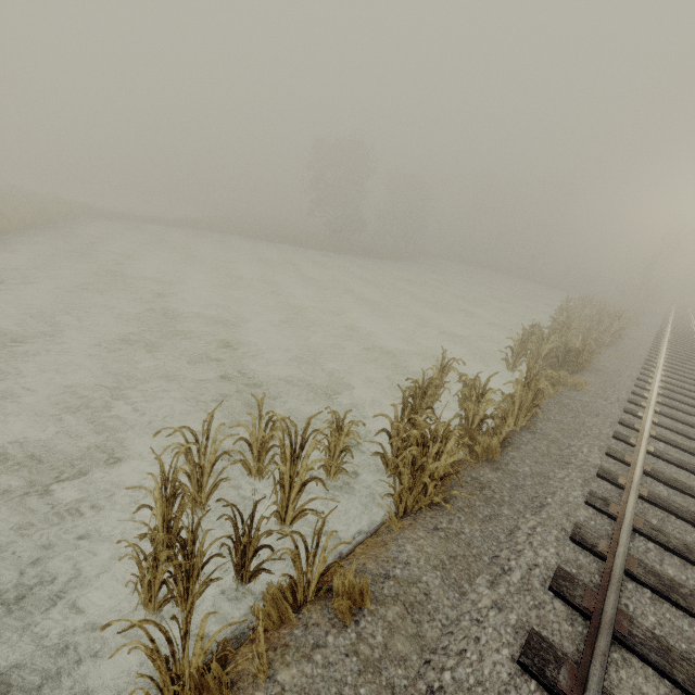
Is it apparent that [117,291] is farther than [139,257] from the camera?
No

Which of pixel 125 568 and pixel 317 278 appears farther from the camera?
pixel 317 278

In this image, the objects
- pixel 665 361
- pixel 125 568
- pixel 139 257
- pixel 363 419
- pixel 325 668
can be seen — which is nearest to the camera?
pixel 325 668

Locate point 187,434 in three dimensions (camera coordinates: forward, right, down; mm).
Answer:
(6285, -2897, 1581)

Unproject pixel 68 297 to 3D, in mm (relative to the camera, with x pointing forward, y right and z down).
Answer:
(11258, -9024, -1636)

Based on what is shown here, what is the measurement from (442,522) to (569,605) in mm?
1447

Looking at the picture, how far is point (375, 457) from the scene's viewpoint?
6699mm

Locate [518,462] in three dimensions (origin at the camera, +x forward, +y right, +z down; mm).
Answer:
(6051, 2978, 1995)

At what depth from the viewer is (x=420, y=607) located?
340 cm

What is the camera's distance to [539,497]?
205 inches

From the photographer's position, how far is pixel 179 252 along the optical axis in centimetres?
2184

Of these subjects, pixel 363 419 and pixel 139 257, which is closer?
pixel 363 419

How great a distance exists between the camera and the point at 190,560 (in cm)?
338

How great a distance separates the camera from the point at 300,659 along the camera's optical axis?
9.39 feet

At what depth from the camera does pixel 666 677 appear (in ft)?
10.1

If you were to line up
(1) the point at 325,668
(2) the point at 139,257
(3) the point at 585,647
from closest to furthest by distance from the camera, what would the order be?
1. (1) the point at 325,668
2. (3) the point at 585,647
3. (2) the point at 139,257

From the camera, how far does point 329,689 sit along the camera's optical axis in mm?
2693

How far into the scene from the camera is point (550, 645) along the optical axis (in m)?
3.10
